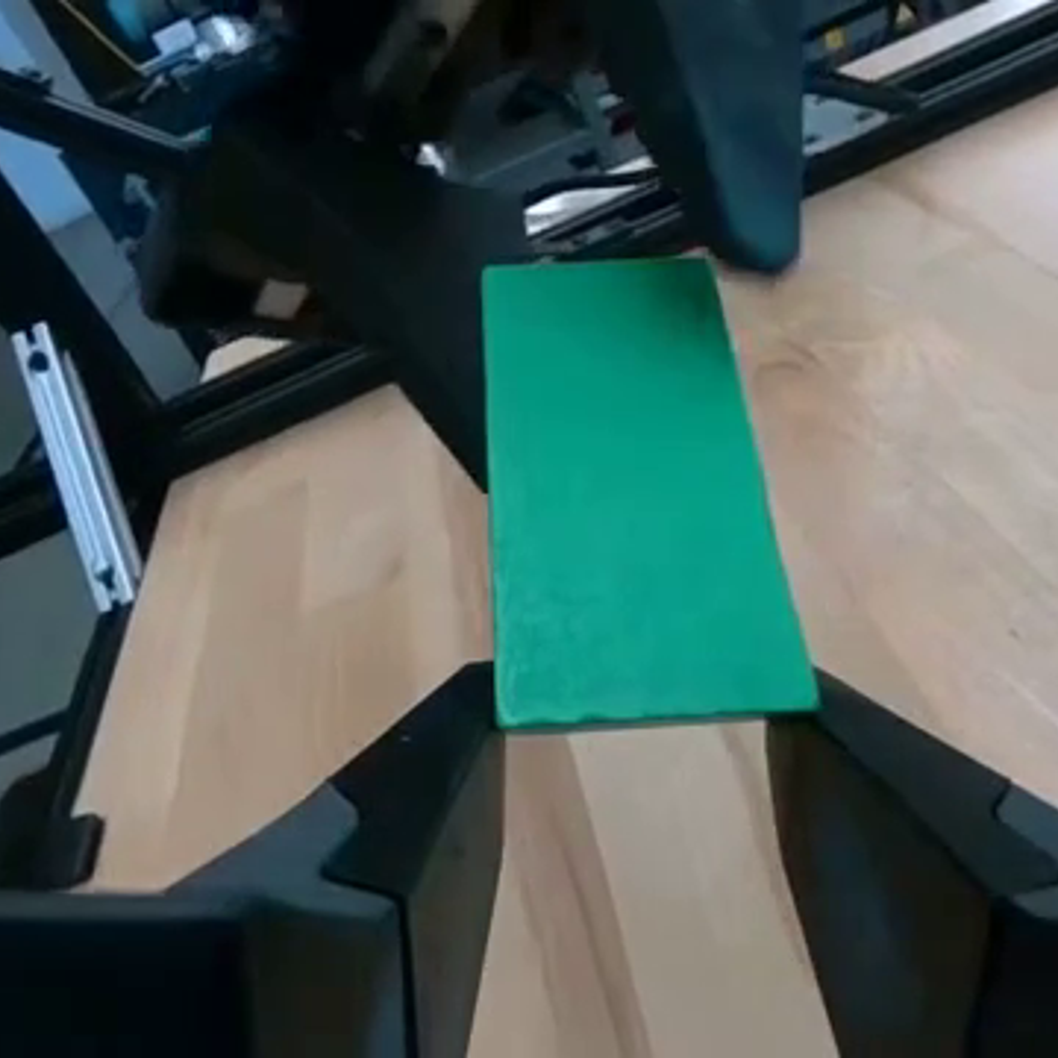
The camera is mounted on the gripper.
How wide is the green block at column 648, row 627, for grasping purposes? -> Something like 3.0 cm.
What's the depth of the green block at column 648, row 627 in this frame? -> It's 9.3 cm away.
